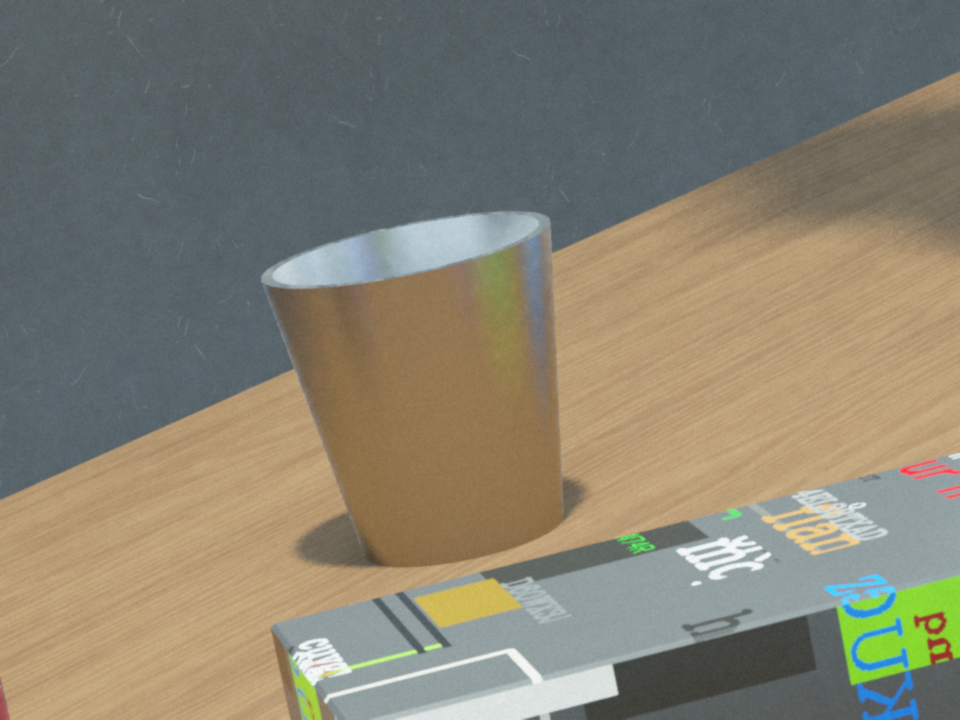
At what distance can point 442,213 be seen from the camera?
151.2 cm

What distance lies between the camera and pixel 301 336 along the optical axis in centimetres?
101.7

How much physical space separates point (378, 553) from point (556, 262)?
14.54 inches

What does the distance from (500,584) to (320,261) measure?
0.358 m

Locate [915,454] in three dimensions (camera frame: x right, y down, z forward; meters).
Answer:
(0.110, 0.024, 1.039)

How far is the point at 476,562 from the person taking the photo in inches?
40.15

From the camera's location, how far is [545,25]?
1.564 meters

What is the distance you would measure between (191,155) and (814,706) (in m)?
0.771

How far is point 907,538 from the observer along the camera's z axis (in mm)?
687

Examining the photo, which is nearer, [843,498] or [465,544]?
[843,498]

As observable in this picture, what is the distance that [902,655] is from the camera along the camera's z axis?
26.07 inches

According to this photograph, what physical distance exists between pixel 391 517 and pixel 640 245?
38.2 centimetres

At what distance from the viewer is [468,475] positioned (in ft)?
3.335

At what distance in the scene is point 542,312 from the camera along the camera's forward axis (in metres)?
1.022

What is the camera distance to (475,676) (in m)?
0.657

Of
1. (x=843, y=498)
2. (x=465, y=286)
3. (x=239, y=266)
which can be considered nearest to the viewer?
(x=843, y=498)

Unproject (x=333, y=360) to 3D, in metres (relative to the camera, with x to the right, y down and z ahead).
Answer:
(-0.036, 0.000, 1.013)

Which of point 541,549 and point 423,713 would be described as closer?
point 423,713

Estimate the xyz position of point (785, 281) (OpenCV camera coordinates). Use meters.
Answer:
(0.096, -0.025, 1.283)

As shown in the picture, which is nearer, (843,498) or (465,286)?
(843,498)

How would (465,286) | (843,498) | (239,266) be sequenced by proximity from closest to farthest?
(843,498) → (465,286) → (239,266)

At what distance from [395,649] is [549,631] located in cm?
2.7

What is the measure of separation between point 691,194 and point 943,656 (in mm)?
810
